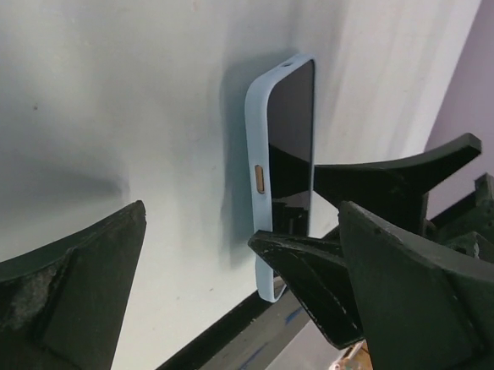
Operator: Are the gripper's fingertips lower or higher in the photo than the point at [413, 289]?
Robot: The gripper's fingertips are higher in the photo.
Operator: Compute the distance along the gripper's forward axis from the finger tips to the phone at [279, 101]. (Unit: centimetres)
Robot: Projected onto the approach axis, the distance from the fingertips to the phone at [279, 101] comes to 6.3 centimetres.
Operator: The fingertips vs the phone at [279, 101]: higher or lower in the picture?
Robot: In the picture, the fingertips appear lower than the phone at [279, 101].
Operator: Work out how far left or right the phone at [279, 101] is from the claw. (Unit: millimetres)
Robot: The left/right gap between the gripper fingers and the phone at [279, 101] measures 22 millimetres to the right.
